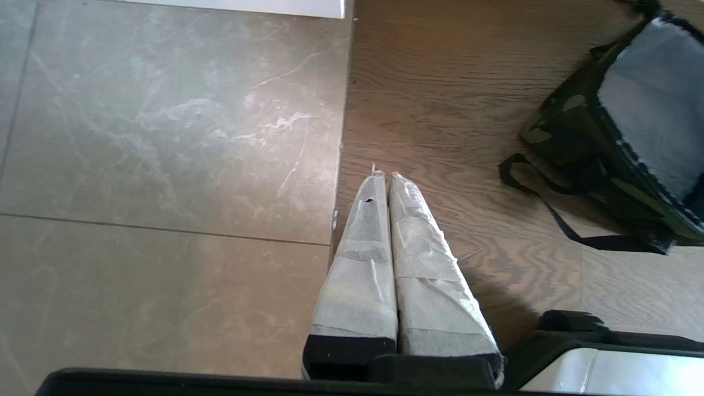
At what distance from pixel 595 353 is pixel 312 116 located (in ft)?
1.735

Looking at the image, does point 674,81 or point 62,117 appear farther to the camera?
point 62,117

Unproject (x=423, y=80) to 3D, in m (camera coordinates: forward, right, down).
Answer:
(0.650, 0.125, -0.229)

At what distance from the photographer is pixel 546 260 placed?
2.005ft

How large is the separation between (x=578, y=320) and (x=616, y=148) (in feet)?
0.804

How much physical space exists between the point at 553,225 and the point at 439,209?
20.1 cm

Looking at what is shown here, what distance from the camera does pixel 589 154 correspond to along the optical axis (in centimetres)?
51.6

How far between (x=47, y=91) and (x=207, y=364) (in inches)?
22.69

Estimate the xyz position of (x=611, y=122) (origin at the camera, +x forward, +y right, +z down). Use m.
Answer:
(0.467, 0.340, -0.109)

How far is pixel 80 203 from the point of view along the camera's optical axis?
61.7cm

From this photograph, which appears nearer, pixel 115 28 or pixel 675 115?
pixel 675 115

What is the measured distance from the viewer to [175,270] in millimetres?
600

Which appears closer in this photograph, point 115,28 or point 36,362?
point 36,362

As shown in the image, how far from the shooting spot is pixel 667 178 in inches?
24.20

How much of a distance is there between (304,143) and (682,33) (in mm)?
590

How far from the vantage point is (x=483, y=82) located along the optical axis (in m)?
0.649

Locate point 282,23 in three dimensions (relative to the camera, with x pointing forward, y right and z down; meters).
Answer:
(0.662, -0.136, -0.342)

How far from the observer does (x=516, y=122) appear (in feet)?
2.099

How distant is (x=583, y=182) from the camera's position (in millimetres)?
567

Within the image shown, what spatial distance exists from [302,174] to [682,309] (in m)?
0.691

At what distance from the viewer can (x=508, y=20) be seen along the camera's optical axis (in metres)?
0.664
